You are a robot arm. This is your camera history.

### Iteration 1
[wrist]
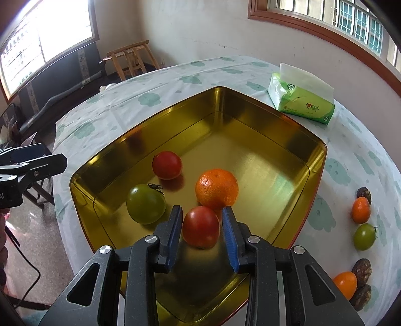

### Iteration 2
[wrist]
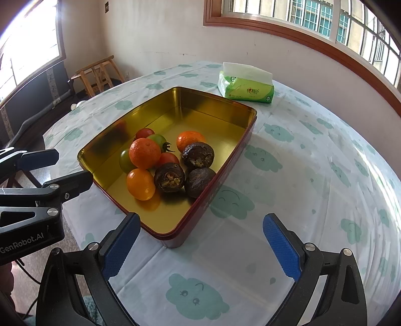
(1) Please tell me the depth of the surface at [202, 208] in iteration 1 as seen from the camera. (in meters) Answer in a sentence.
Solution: I'd estimate 0.12 meters.
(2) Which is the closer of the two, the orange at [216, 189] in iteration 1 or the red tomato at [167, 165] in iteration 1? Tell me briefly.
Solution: Going with the orange.
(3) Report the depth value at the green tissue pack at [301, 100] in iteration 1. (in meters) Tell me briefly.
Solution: About 0.22 meters.
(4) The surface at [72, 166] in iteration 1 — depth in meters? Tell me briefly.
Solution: Close to 0.18 meters.
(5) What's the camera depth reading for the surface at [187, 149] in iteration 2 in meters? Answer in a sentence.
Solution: The camera is 0.19 meters from the surface at [187, 149] in iteration 2.
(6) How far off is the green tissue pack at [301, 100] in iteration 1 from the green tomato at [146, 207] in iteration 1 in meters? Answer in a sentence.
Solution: That's roughly 0.30 meters.
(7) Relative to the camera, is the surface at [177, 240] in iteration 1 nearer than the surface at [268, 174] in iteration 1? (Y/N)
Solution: Y
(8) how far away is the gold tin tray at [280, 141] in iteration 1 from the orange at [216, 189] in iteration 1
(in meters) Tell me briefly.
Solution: About 0.13 meters apart.
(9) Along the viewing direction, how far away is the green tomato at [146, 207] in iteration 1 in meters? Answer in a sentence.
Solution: The depth is 0.12 meters.
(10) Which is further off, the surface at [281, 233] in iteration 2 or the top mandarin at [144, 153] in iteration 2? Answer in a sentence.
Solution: The top mandarin at [144, 153] in iteration 2 is the more distant one.
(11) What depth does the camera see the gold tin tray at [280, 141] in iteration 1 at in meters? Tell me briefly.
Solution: Roughly 0.19 meters.
